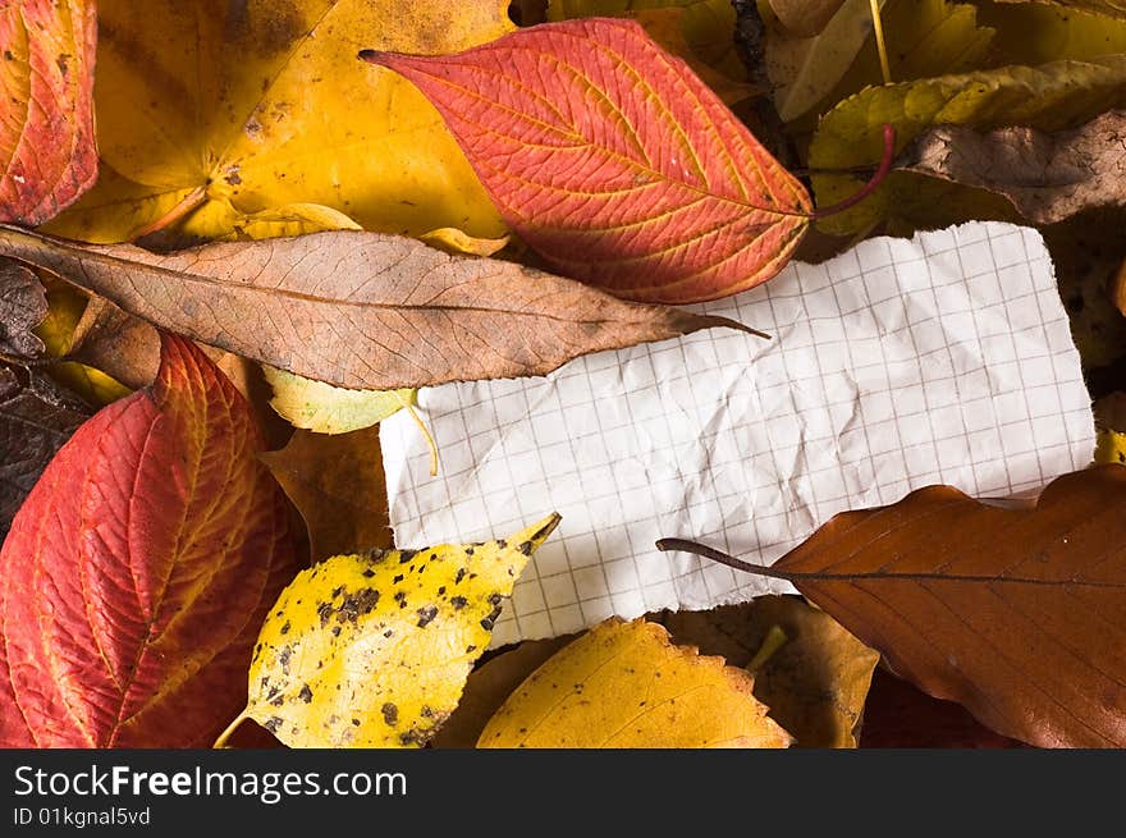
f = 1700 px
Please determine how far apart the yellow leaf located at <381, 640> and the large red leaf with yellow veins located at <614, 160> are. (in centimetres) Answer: Roughly 7.9 centimetres.
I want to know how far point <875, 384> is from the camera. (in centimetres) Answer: It's roughly 26.4 centimetres from the lens.
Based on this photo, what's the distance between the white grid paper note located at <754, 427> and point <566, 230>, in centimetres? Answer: 4.2 centimetres
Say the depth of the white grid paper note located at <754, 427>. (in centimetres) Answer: Maybe 26.4 centimetres.
